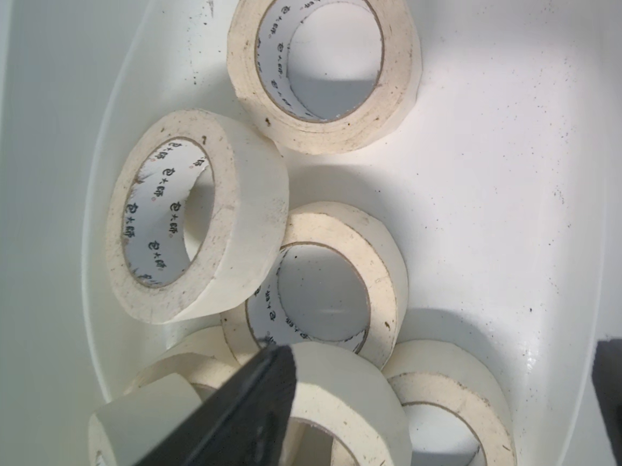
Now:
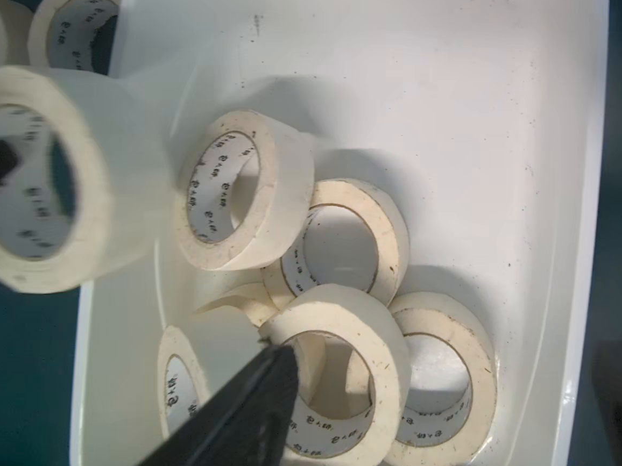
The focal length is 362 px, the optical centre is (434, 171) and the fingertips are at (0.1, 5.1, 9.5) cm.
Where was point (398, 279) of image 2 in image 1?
[395, 336]
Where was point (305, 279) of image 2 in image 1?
[280, 325]
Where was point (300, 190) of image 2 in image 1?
[270, 209]
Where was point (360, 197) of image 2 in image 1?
[346, 234]
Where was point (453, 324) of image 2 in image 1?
[464, 393]
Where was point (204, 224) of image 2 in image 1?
[147, 260]
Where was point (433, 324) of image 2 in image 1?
[439, 393]
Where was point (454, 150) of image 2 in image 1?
[464, 169]
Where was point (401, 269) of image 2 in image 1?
[398, 321]
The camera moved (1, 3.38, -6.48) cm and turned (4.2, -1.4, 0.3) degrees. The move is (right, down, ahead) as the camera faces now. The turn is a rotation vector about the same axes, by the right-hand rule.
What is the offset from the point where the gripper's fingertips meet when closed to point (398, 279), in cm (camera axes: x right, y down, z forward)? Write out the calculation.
Match in image 1: (395, 336)
Lens distortion: small
Corrected for the turn = (395, 336) rotated by (-4.2, 1.4, -0.3) degrees = (404, 369)
Shift in y = 369 - 279 = 90 px
Pixels from centre = 369 - 171 = 198 px
Depth = (focal length · move down - pixels from centre · move ahead) / shift = (362 · 3.38 - 198 · (-6.48)) / 90 = (1223.56 - (-1283.04)) / 90 = 2506.6 / 90 = 27.9 cm
Right of the camera ≈ -2.8 cm
Down from the camera ≈ 7.8 cm
Offset = (right, down, depth) - fingertips = (-2.8, 7.8, 27.9) - (0.1, 5.1, 9.5) = (-2.9, 2.7, 18.4) cm
Between the fingers? no
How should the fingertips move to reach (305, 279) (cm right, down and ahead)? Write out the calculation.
Match in image 1: (280, 325)
Lens distortion: small
Corrected for the turn = (280, 325) rotated by (-4.2, 1.4, -0.3) degrees = (286, 356)
Shift in y = 356 - 279 = 77 px
Pixels from centre = 356 - 171 = 185 px
Depth = (focal length · move down - pixels from centre · move ahead) / shift = (362 · 3.38 - 185 · (-6.48)) / 77 = (1223.56 - (-1198.8)) / 77 = 2422.36 / 77 = 31.5 cm
Right of the camera ≈ -11.2 cm
Down from the camera ≈ 8.7 cm
Offset = (right, down, depth) - fingertips = (-11.2, 8.7, 31.5) - (0.1, 5.1, 9.5) = (-11.3, 3.6, 22.0) cm
Between the fingers? no
